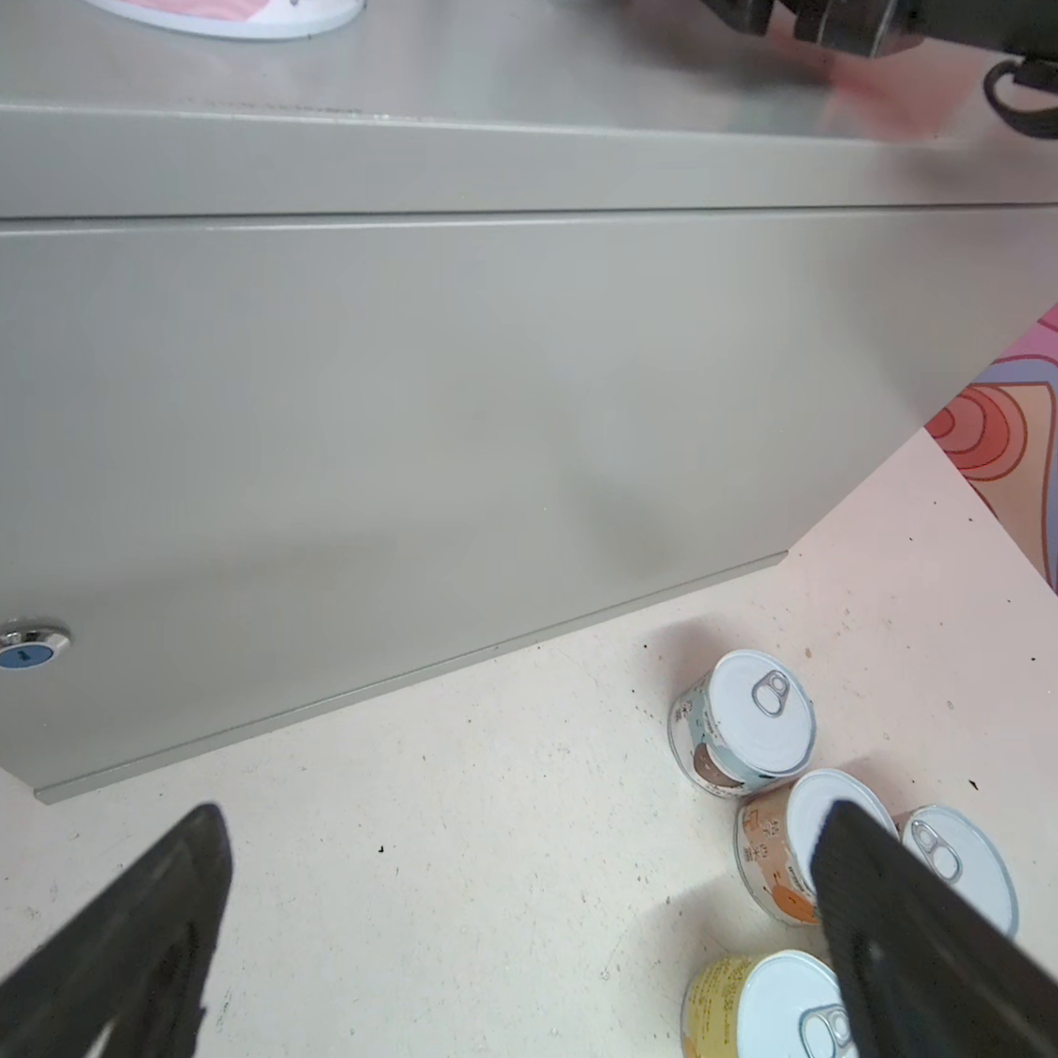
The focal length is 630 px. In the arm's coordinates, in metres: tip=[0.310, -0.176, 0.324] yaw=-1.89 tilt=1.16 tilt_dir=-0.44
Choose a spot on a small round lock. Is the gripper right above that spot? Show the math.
Small round lock: pixel (24, 644)
Spot straight below the gripper: (360, 976)
Gap right in the picture ≈ -0.137 m
Gap up in the picture ≈ 0.077 m
Picture right, in the arm's axes = (cos(yaw), sin(yaw)) = (cos(-1.89), sin(-1.89)) = (-0.314, -0.949)
Picture up, in the arm's axes = (-sin(yaw), cos(yaw)) = (0.949, -0.314)
Move = gap right × picture right + gap up × picture up = -0.137 × (-0.314, -0.949) + 0.077 × (0.949, -0.314) = (0.116, 0.106) m
New position = tip + move = (0.310, -0.176) + (0.116, 0.106) = (0.426, -0.070) m
Length of the move = √(0.116² + 0.106²) = 0.157 m
Lined up (within 0.02 m)? 0.157 ≥ 0.02, so no
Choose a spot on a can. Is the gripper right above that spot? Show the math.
Can: pixel (739, 722)
Spot straight below the gripper: (360, 976)
Gap right in the picture ≈ 0.211 m
Gap up in the picture ≈ 0.117 m
Picture right, in the arm's axes = (cos(yaw), sin(yaw)) = (cos(-1.89), sin(-1.89)) = (-0.314, -0.949)
Picture up, in the arm's axes = (-sin(yaw), cos(yaw)) = (0.949, -0.314)
Move = gap right × picture right + gap up × picture up = 0.211 × (-0.314, -0.949) + 0.117 × (0.949, -0.314) = (0.045, -0.237) m
New position = tip + move = (0.310, -0.176) + (0.045, -0.237) = (0.355, -0.413) m
Length of the move = √(0.045² + (-0.237)²) = 0.241 m
Lined up (within 0.02 m)? 0.241 ≥ 0.02, so no
